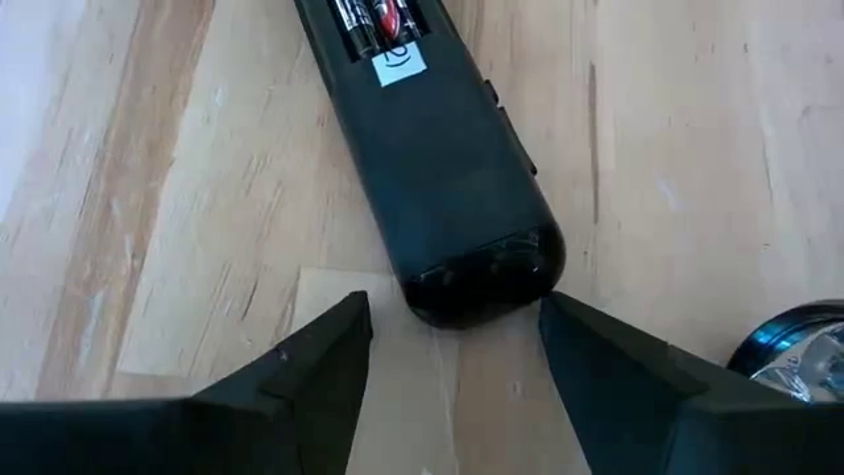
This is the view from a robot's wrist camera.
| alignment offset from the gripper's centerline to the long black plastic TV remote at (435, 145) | 0.7 centimeters to the left, 4.0 centimeters up |
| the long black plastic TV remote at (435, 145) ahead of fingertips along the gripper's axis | 1.2 centimeters |
